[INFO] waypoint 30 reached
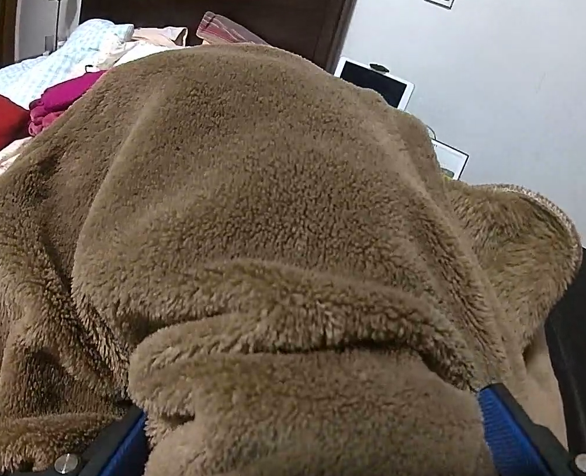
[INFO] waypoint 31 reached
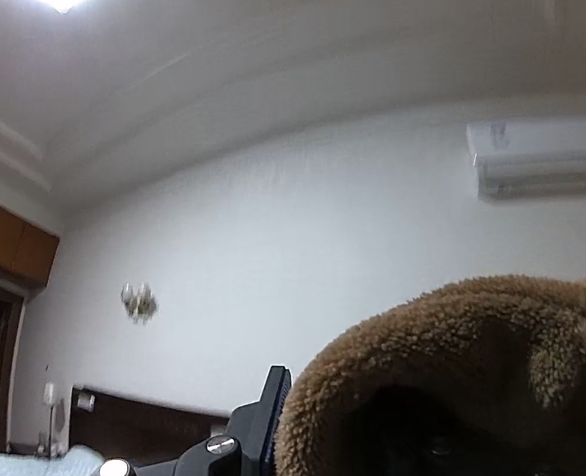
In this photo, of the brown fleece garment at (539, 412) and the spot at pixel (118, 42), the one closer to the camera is the brown fleece garment at (539, 412).
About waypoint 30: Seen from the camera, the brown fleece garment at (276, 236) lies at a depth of 8.9cm.
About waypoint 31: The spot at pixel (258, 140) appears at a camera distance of 218.3cm.
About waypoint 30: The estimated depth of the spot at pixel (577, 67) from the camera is 67.1cm.
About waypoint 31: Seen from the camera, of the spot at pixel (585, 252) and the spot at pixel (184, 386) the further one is the spot at pixel (184, 386).
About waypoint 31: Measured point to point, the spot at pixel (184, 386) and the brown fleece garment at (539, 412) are 186.7cm apart.
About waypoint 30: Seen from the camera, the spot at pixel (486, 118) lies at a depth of 89.2cm.
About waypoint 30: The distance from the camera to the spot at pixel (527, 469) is 5.7cm.
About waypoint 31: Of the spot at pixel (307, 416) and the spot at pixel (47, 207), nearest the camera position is the spot at pixel (307, 416).
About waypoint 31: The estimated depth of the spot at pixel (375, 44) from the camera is 154.3cm.
